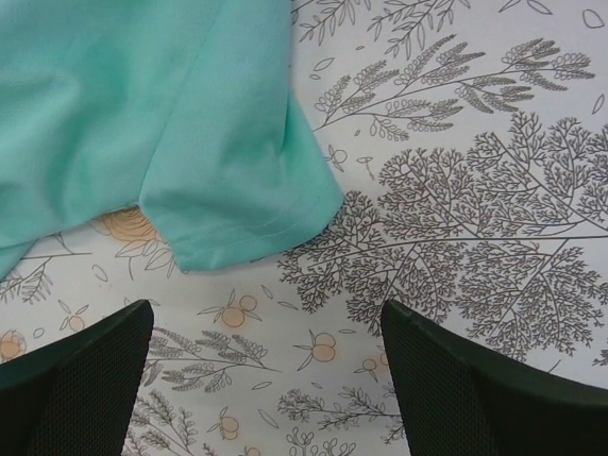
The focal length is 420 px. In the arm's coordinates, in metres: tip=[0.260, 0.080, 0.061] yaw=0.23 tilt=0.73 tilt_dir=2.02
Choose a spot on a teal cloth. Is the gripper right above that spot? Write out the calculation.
Teal cloth: pixel (79, 108)
Going straight down, the gripper lands at: (287, 279)
Offset right in the picture ≈ -0.086 m
Offset up in the picture ≈ 0.077 m
Picture right, in the arm's axes = (cos(yaw), sin(yaw)) = (cos(0.23), sin(0.23)) = (0.974, 0.228)
Picture up, in the arm's axes = (-sin(yaw), cos(yaw)) = (-0.228, 0.974)
Move = offset right * picture right + offset up * picture up = -0.086 * (0.974, 0.228) + 0.077 * (-0.228, 0.974) = (-0.101, 0.055) m
Goal = tip + move = (0.260, 0.080) + (-0.101, 0.055) = (0.159, 0.135) m
Length of the move = sqrt((-0.101)^2 + 0.055^2) = 0.115 m
Lined up (within 0.02 m)? 0.115 >= 0.02, so no
